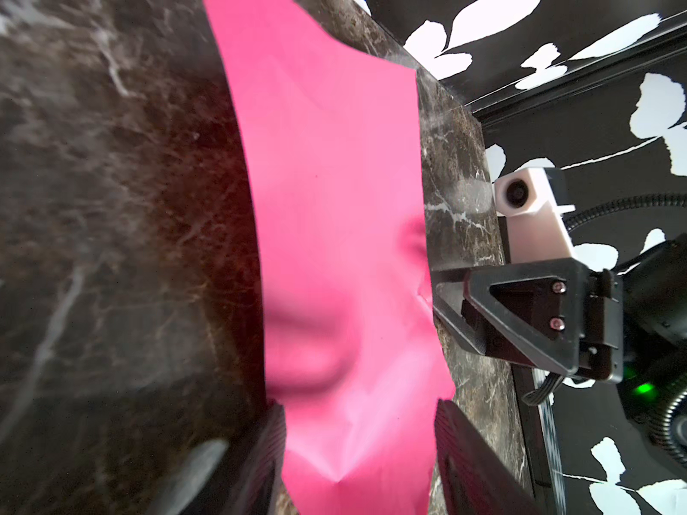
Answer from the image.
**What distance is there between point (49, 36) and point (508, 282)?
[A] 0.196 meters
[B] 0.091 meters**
[A]

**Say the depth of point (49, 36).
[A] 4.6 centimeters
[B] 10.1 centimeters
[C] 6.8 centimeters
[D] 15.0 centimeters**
[C]

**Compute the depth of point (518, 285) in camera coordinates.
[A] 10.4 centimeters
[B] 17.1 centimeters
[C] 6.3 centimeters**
[B]

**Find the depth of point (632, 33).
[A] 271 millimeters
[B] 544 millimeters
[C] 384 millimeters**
[C]

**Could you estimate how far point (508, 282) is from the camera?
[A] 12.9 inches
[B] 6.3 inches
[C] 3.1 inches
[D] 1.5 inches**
[B]

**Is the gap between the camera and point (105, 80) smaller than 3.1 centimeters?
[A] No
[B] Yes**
[A]

